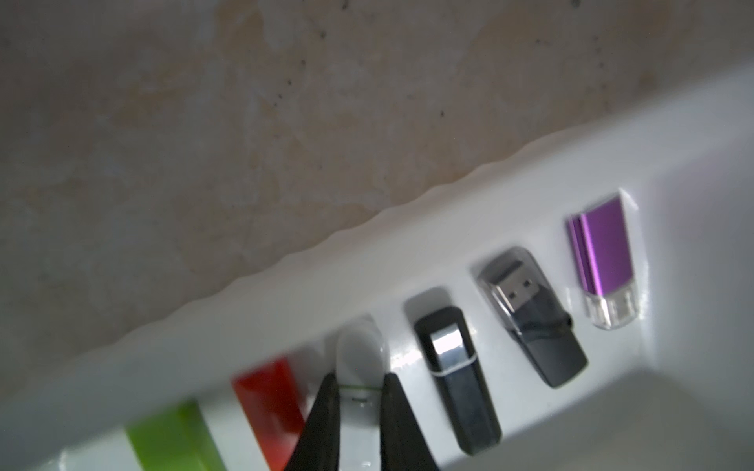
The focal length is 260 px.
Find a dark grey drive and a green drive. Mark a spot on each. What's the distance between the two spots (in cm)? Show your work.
Dark grey drive: at (530, 323), depth ≈ 9.1 cm
Green drive: at (171, 437), depth ≈ 8.6 cm
Difference across the image ≈ 12.4 cm
Depth difference = 9.1 - 8.6 = 0.5 cm
Distance = √(difference across the image² + depth difference²) = √(12.4² + 0.5²) = 12.4 cm
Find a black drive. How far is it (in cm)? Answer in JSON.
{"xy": [456, 378], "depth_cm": 9.0}
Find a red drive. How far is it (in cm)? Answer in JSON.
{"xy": [274, 403], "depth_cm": 9.1}
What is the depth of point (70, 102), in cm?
7.4
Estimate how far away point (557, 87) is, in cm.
8.7
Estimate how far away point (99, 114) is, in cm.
7.5
